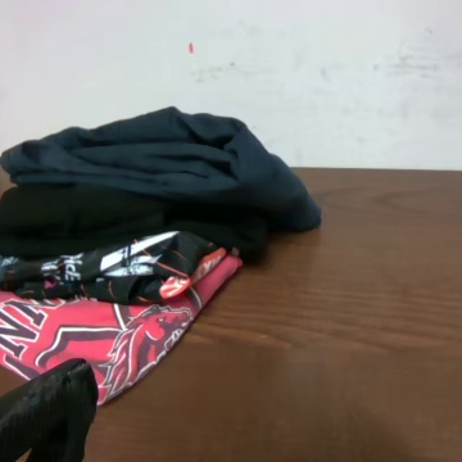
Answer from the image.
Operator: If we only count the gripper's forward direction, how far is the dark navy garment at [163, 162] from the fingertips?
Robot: 0.265 m.
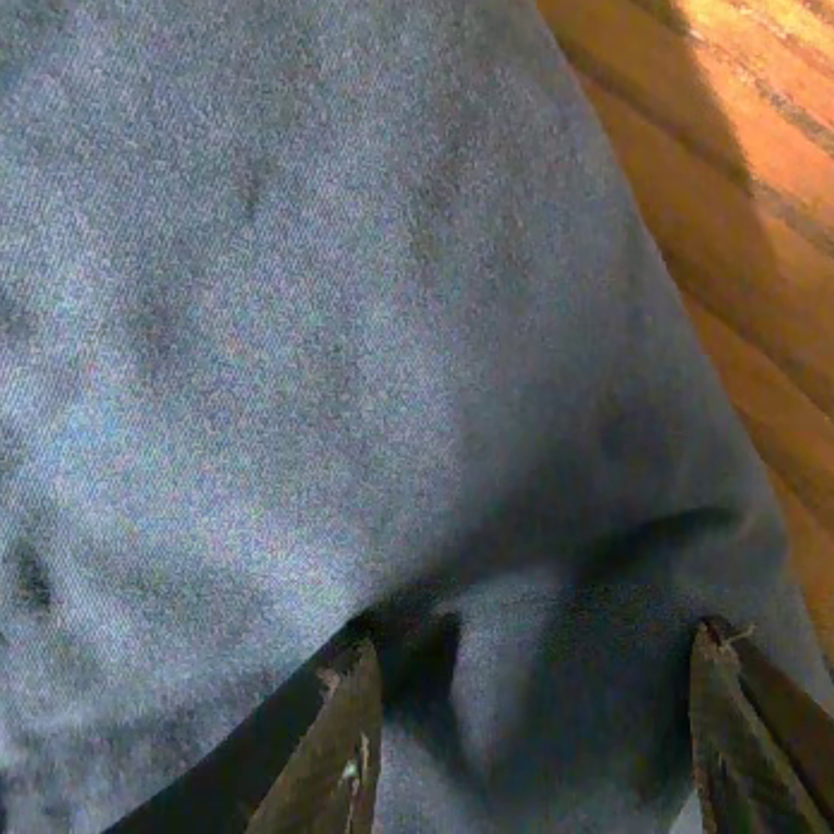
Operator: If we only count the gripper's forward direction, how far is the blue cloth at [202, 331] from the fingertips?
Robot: 0.031 m.
